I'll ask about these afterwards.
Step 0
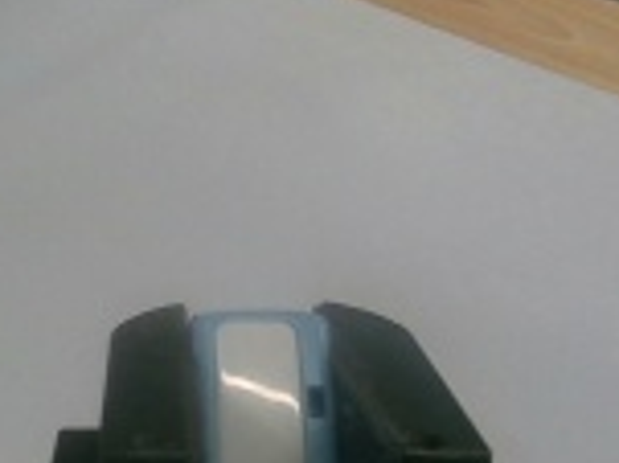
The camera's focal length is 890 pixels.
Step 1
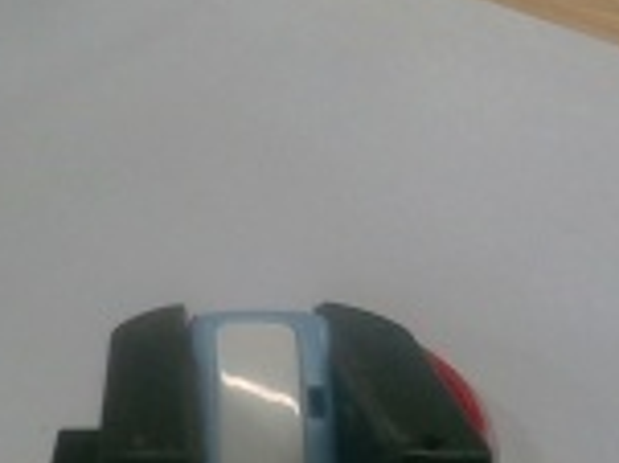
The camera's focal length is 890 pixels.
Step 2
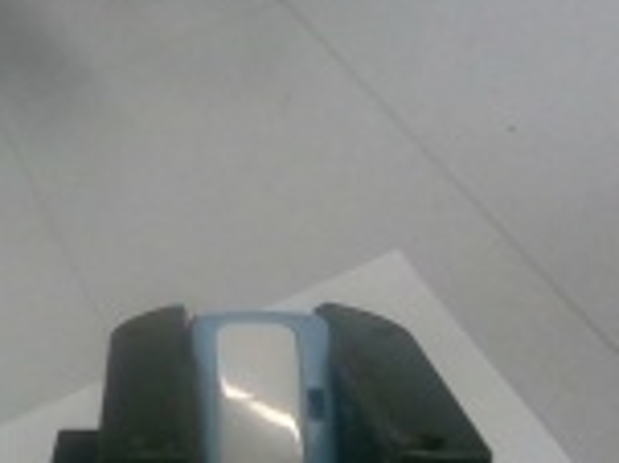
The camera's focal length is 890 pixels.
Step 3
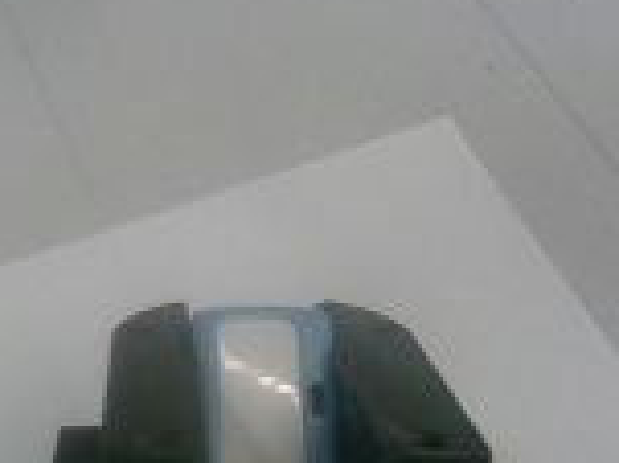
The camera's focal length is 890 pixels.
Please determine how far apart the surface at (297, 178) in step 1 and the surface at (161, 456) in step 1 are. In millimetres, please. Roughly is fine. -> 267 millimetres
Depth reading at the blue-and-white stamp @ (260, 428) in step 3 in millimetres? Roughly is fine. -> 88 millimetres
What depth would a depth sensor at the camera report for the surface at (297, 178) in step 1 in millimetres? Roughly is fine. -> 337 millimetres
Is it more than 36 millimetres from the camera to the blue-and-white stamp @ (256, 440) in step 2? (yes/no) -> Yes
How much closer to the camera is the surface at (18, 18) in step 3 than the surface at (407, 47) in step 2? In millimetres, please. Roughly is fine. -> 81 millimetres
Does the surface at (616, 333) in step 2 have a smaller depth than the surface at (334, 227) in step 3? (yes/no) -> No
